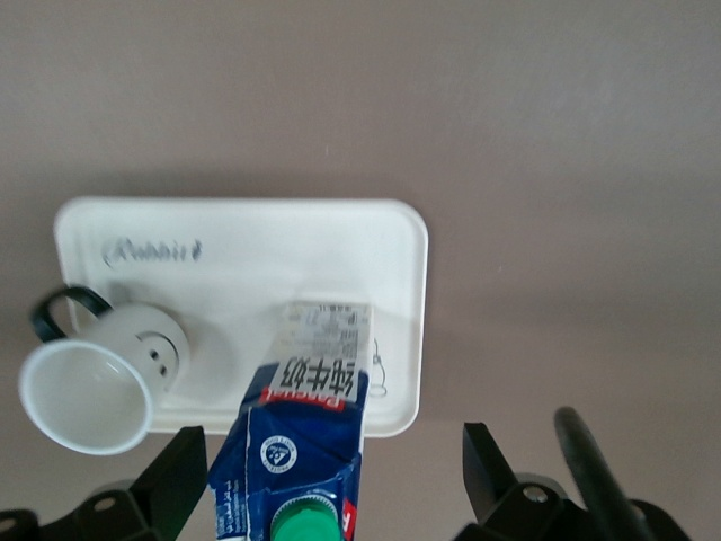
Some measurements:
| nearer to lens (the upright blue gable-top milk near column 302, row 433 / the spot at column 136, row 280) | the upright blue gable-top milk near column 302, row 433 |
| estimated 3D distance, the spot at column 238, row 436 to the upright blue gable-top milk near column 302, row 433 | 3.1 cm |
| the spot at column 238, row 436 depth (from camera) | 20.9 cm |
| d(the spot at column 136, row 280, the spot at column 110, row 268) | 2.4 cm |
